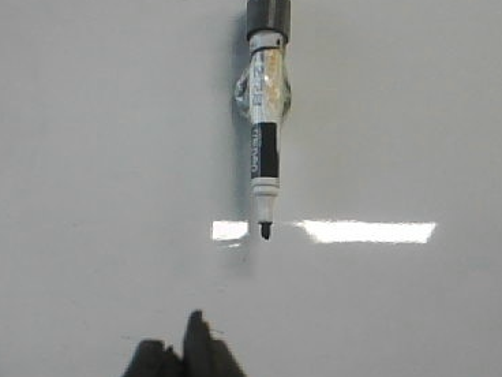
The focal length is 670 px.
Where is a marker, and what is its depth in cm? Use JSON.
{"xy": [261, 88], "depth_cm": 34.5}
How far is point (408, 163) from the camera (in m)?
0.36
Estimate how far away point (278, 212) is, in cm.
36.2
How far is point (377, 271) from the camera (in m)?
0.36
